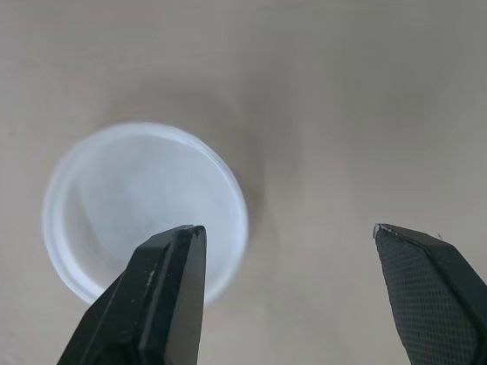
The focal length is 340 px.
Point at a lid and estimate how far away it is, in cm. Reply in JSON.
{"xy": [144, 211], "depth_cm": 13.0}
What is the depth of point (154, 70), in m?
0.127
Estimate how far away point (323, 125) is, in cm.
13.7
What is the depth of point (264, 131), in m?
0.135
